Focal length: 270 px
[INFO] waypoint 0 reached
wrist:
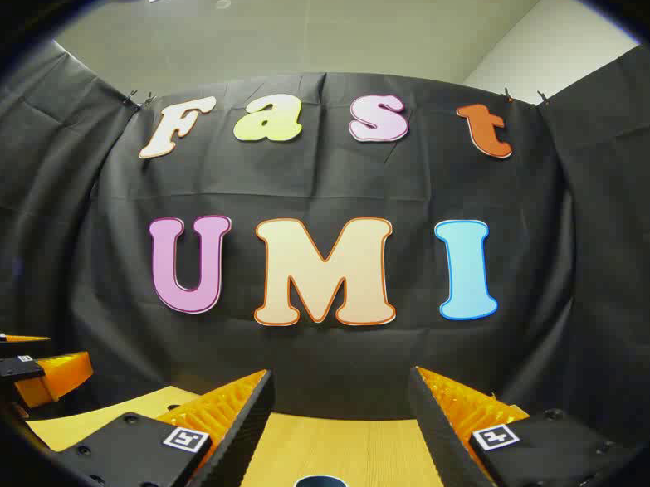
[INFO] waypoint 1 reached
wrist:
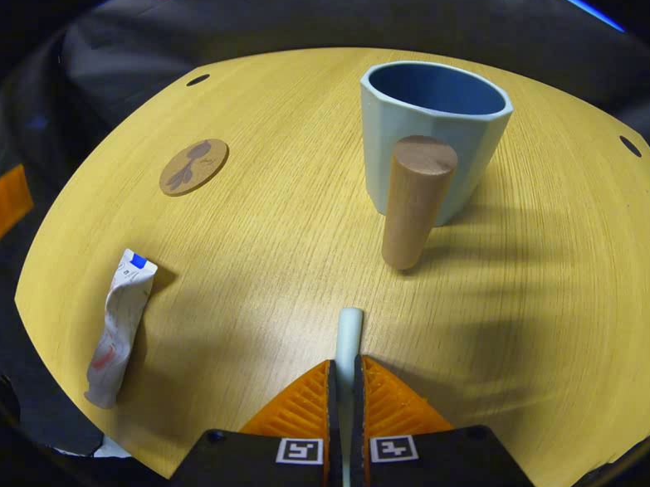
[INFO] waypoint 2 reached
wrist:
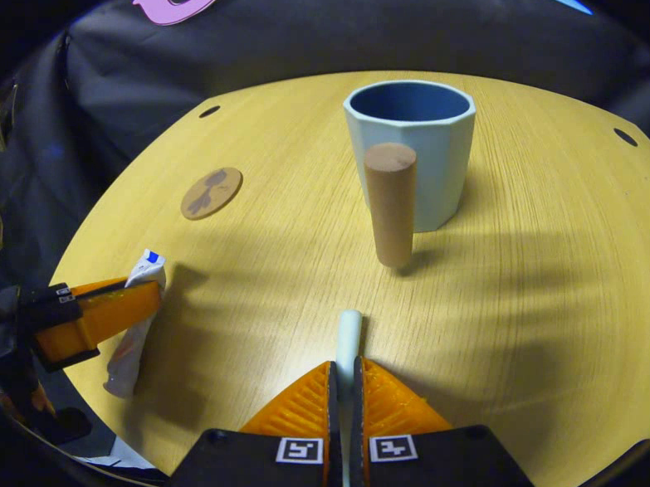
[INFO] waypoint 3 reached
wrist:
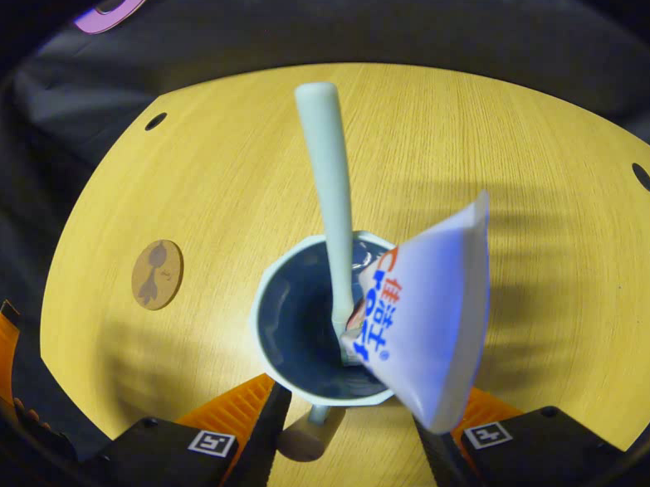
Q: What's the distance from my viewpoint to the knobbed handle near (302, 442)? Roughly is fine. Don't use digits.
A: three inches
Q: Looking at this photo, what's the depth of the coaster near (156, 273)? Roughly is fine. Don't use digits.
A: nine inches
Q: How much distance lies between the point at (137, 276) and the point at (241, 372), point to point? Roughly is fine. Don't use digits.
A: seven inches
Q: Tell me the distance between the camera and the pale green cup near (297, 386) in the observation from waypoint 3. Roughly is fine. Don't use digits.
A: three inches
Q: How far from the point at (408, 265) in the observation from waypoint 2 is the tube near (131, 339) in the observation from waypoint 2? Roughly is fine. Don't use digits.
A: nine inches
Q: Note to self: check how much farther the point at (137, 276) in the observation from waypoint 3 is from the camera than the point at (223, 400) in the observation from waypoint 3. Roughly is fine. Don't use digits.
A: six inches
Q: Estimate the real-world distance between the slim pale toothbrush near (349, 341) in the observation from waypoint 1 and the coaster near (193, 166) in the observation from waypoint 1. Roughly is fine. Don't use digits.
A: nine inches
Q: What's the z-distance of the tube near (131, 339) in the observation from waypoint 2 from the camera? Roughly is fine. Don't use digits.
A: six inches
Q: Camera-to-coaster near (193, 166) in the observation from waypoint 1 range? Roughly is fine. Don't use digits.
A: nine inches
